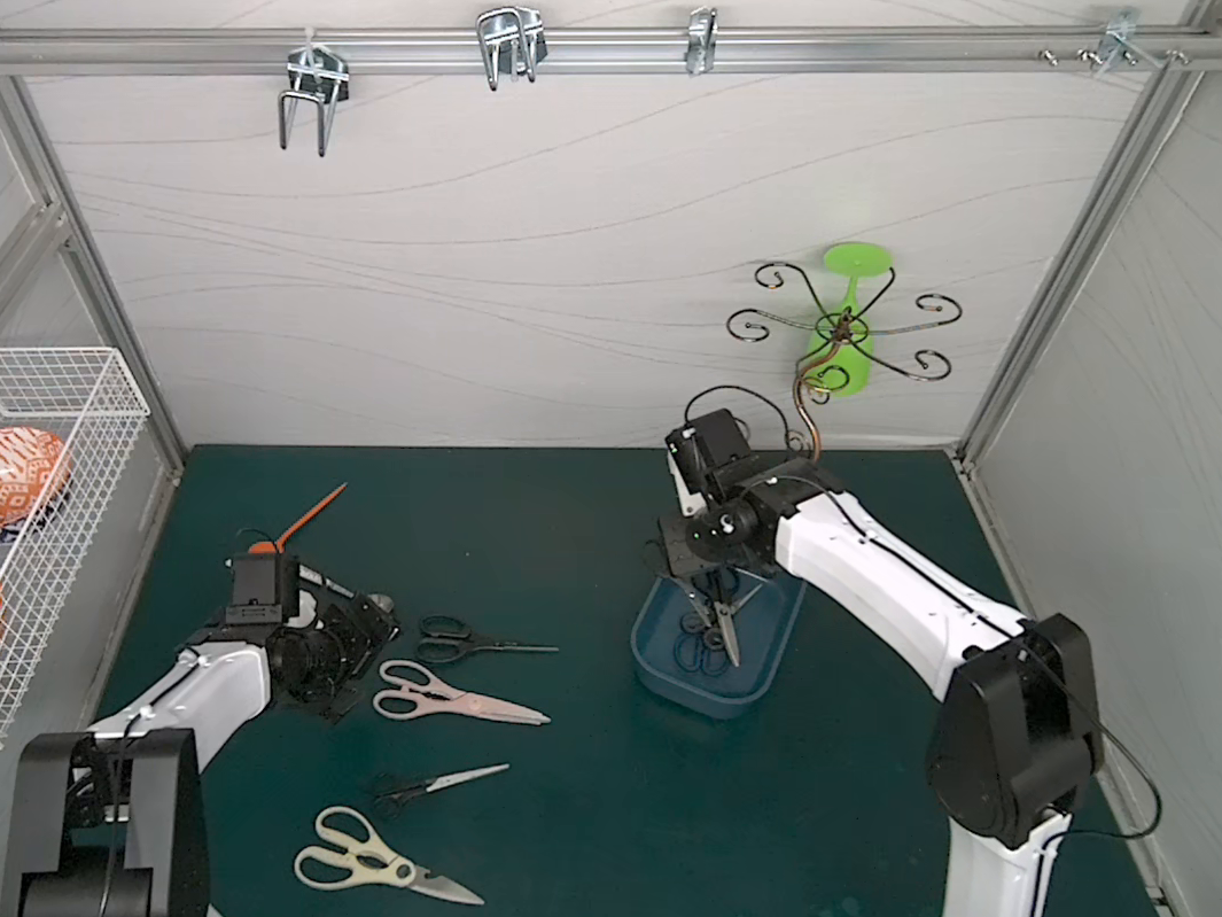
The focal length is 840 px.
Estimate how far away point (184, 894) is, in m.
0.471
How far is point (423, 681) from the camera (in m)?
0.995
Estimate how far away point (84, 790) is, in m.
0.501
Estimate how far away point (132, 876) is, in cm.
46.1
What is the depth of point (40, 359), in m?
0.772
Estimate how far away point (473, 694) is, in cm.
97.8
